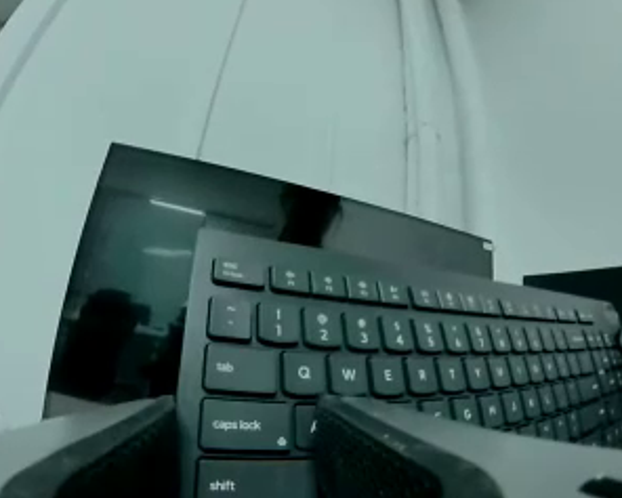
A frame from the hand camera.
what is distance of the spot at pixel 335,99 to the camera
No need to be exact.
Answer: 79 centimetres
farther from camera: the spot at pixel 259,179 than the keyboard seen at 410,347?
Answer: yep
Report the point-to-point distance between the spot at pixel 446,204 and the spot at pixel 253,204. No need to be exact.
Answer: 63 centimetres
